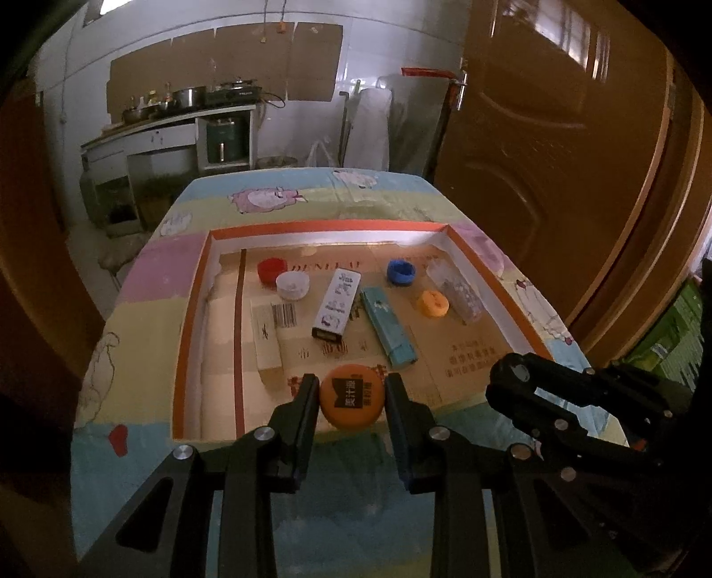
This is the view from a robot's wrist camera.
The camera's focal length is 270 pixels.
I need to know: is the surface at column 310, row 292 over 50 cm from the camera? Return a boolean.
false
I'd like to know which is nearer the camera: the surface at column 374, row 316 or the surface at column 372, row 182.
the surface at column 374, row 316
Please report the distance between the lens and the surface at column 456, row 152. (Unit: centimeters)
around 86.5 cm
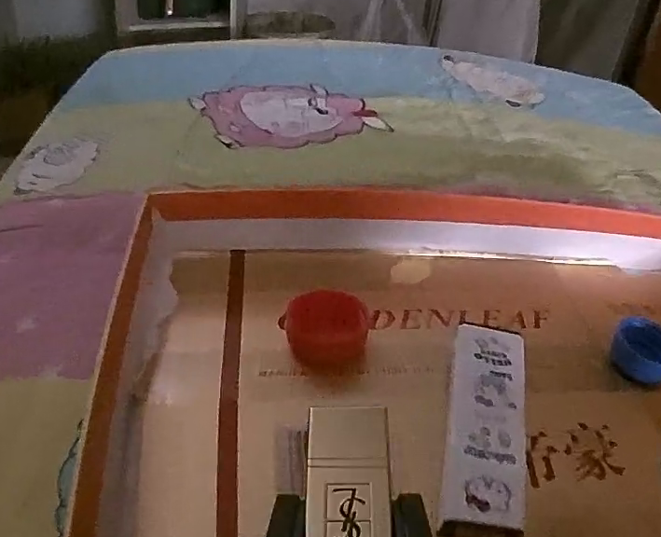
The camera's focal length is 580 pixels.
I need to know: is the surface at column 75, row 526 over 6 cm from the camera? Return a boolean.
true
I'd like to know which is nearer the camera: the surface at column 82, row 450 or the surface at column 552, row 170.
the surface at column 82, row 450
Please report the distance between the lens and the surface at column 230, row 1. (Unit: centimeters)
around 143.1 cm
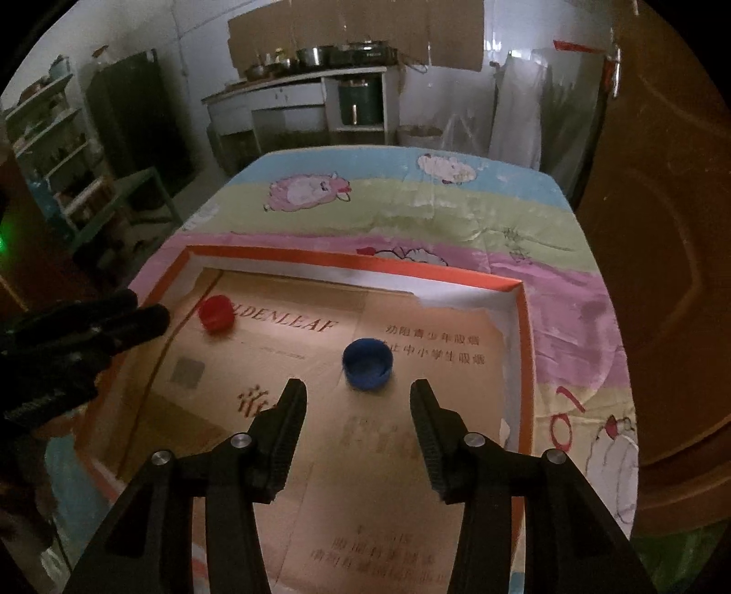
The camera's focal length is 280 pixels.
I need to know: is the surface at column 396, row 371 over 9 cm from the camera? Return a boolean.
true
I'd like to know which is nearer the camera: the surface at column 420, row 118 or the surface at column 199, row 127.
the surface at column 420, row 118
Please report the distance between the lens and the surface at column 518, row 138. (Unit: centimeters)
around 88.3 cm
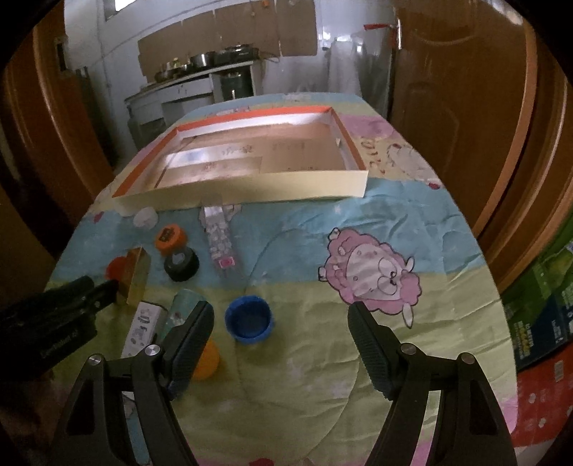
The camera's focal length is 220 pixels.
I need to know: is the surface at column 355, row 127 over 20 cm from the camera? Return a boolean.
true
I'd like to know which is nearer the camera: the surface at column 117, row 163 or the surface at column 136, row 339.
the surface at column 136, row 339
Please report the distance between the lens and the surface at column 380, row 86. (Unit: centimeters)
around 111.6 cm
